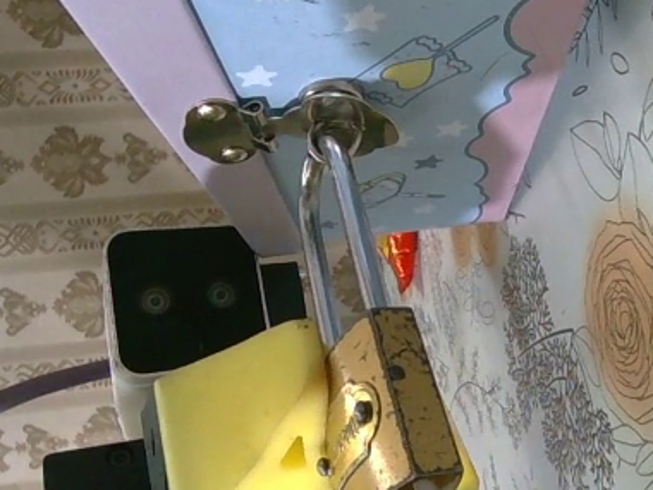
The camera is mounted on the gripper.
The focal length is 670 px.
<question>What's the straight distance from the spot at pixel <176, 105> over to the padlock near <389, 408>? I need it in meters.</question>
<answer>0.067m.</answer>
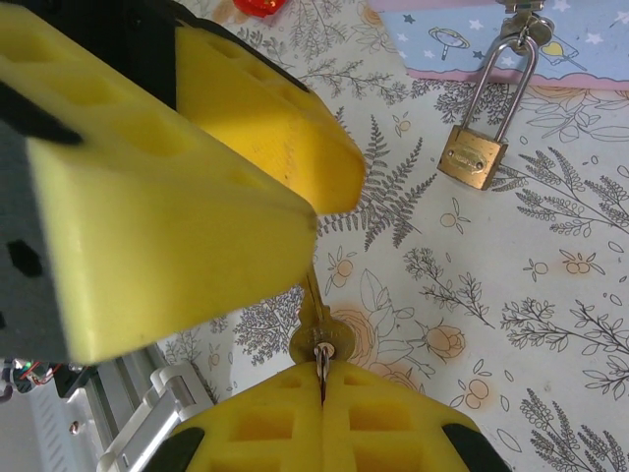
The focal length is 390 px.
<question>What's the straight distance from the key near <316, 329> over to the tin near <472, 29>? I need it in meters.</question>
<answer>0.180m.</answer>
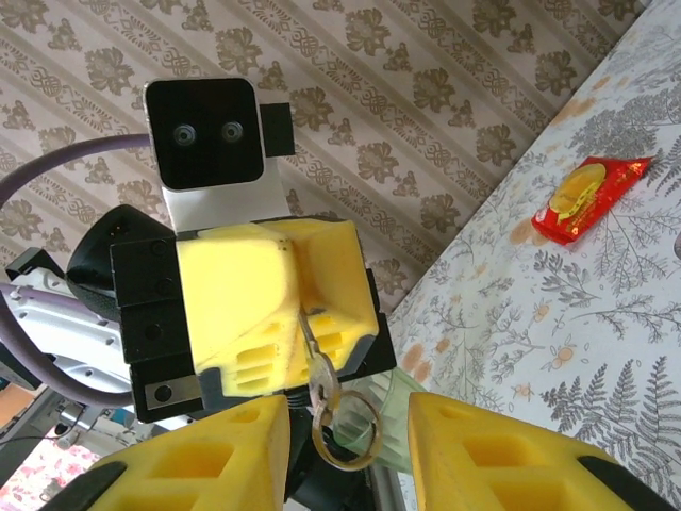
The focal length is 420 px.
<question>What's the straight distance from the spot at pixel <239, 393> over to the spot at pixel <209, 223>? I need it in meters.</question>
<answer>0.081m.</answer>
